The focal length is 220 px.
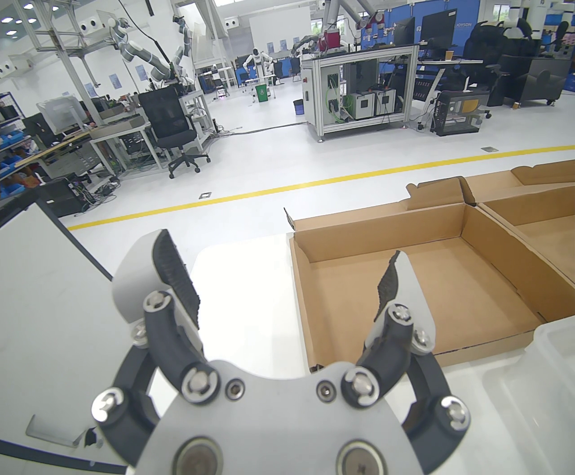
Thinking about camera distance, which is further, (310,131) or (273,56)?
(273,56)

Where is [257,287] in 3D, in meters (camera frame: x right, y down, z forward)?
(-0.041, 0.085, 0.392)

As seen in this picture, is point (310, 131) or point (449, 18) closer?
point (449, 18)

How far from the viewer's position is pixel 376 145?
8.146 feet

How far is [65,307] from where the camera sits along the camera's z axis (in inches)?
15.23

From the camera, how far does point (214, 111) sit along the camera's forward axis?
204.22 inches

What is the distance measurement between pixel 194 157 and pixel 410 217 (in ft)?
10.387

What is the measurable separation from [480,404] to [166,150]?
3760 mm

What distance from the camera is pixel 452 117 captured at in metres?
2.394

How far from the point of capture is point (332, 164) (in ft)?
7.567

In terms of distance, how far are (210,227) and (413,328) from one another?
186.2 cm

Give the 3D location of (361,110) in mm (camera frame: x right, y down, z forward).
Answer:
(1046, -1663, 2687)

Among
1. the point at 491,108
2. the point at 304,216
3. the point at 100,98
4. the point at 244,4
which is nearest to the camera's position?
the point at 304,216

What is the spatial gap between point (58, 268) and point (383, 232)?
2.063ft

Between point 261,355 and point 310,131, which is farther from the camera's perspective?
point 310,131

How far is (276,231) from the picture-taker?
1632 mm

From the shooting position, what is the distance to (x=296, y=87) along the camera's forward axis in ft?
18.137

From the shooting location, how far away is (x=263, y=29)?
4943mm

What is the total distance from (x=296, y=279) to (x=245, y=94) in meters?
7.021

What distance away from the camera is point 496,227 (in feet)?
1.014

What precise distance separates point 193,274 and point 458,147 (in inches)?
113.61

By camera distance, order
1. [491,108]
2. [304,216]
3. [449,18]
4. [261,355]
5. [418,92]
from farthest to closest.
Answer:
[491,108] → [418,92] → [449,18] → [304,216] → [261,355]

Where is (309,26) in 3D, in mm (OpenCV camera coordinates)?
(652, -4795, 4528)
